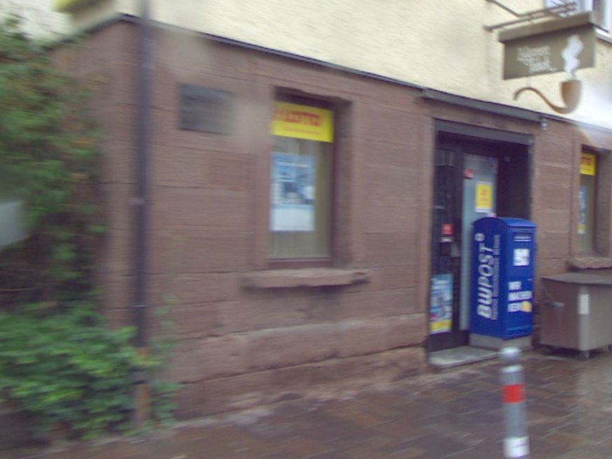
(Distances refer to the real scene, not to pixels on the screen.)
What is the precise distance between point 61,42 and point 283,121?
5.70 feet

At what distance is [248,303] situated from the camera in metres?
5.17

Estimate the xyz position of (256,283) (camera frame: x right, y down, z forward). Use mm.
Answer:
(-363, 391, 5168)

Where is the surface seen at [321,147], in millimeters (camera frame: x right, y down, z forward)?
(146, -697, 6103)

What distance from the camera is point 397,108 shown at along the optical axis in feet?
20.3

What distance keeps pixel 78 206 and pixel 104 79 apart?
86 cm

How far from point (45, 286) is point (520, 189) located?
526 cm

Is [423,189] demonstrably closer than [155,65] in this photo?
No

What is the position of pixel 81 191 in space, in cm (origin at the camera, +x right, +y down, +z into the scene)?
(-148, -24, 464)

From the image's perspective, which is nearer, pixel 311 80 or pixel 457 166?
pixel 311 80

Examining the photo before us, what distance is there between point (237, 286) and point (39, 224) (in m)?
1.48

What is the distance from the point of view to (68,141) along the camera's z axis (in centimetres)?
458

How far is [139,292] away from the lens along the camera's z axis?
4396 millimetres

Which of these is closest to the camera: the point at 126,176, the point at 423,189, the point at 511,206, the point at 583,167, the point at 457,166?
the point at 126,176

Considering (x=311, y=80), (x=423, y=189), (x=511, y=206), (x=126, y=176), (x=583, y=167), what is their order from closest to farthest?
(x=126, y=176), (x=311, y=80), (x=423, y=189), (x=511, y=206), (x=583, y=167)

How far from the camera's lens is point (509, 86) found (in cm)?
734

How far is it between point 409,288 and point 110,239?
2.90m

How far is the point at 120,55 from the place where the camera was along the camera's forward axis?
446 centimetres

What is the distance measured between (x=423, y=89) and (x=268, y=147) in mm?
1611

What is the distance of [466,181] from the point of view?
24.8 feet

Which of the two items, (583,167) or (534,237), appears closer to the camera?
(534,237)

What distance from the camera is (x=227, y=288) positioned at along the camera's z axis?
5041 mm

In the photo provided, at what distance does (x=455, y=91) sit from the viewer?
22.2ft
